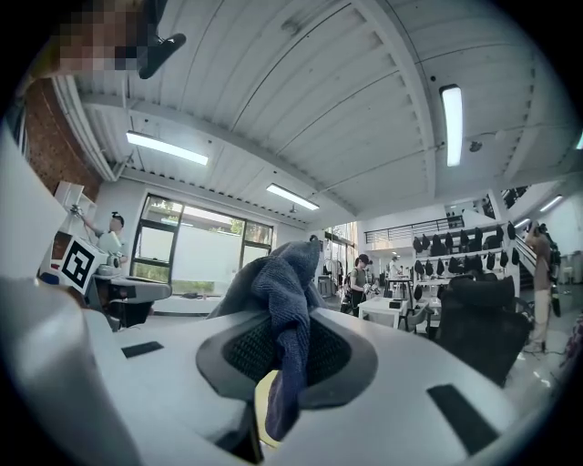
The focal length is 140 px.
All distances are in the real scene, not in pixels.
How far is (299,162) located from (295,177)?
26.2 centimetres

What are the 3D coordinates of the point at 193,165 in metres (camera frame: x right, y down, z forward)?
(-1.843, -1.320, 2.106)

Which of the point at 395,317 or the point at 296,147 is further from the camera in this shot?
the point at 296,147

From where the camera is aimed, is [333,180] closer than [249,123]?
No

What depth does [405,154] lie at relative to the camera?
5.157 ft

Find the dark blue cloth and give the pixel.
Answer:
(282, 272)

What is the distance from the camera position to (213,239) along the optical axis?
3.317m

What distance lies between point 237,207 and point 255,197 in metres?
0.578

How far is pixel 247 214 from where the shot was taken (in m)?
3.824

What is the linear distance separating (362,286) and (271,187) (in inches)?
89.19

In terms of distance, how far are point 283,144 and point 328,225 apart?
3.048 metres

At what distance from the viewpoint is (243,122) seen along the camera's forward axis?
4.532ft

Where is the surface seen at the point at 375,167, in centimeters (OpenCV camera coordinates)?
(142.4, -115.0, 200.1)

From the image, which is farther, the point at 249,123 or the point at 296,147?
the point at 296,147

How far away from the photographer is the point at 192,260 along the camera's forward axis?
2905mm

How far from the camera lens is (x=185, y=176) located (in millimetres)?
2410

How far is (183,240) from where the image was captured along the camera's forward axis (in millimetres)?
2826

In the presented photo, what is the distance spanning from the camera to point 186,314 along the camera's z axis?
7.648 ft
